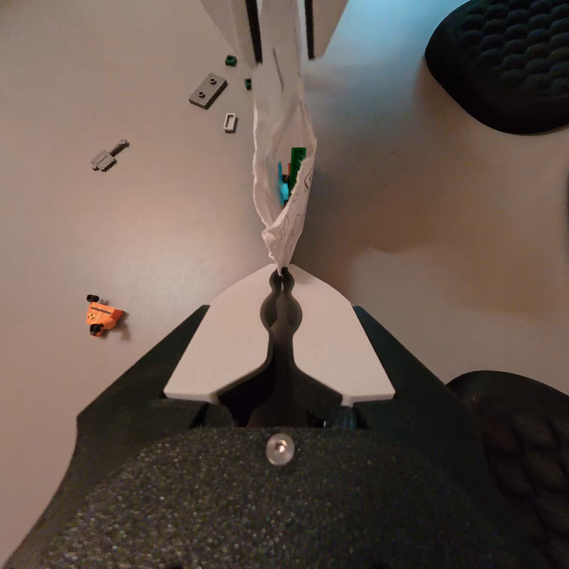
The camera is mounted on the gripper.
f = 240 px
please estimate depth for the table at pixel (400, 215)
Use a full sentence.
Seen from the camera, the table at pixel (400, 215) lies at a depth of 164mm.
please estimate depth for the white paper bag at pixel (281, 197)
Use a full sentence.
Seen from the camera, the white paper bag at pixel (281, 197) lies at a depth of 102mm.
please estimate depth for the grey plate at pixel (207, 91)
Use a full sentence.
Seen from the camera, the grey plate at pixel (207, 91) lies at a depth of 194mm.
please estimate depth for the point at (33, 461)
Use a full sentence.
Seen from the camera, the point at (33, 461) lies at a depth of 130mm.
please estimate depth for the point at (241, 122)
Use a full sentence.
Seen from the camera, the point at (241, 122) lies at a depth of 189mm.
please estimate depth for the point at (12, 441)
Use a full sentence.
Seen from the camera, the point at (12, 441) lies at a depth of 133mm.
